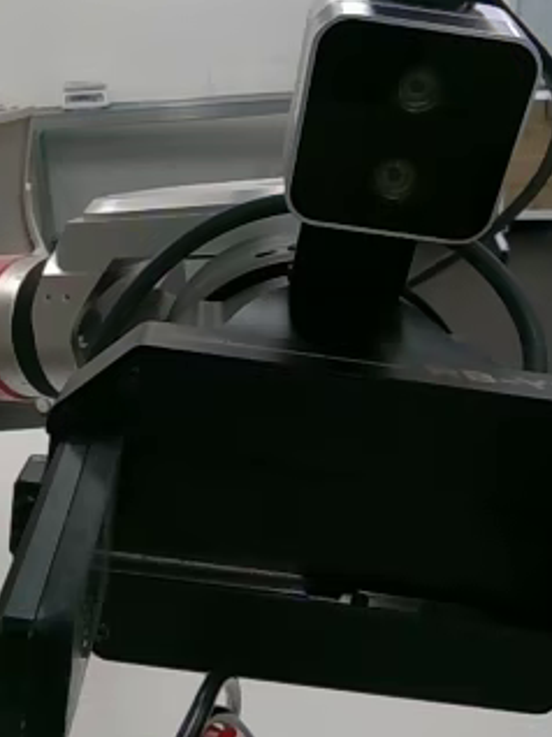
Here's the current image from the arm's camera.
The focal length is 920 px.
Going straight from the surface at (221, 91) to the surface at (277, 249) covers 190.2 inches.
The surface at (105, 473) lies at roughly 6.2 inches from the camera.
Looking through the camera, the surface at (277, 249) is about 10.5 inches away.
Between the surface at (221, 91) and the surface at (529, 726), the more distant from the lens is the surface at (221, 91).
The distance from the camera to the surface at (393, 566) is 7.2 inches.
